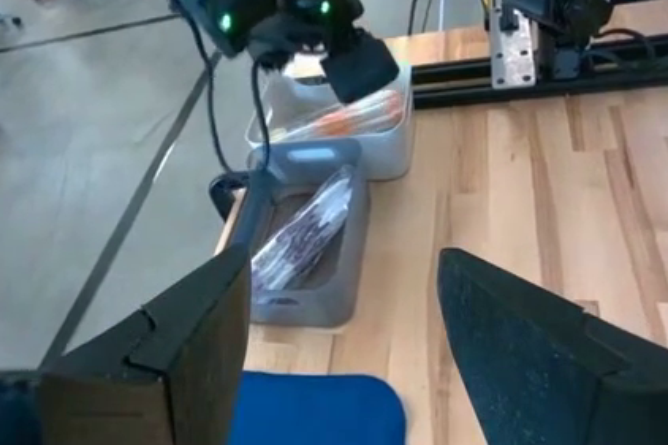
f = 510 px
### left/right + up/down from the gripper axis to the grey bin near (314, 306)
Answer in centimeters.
To center the grey bin near (314, 306) on the tool axis, the gripper moves 0.3 cm to the right and 22.1 cm down.

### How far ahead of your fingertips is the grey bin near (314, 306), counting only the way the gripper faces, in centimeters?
In the pointing direction, the distance still to close between the jaws and the grey bin near (314, 306) is 31.2 cm.

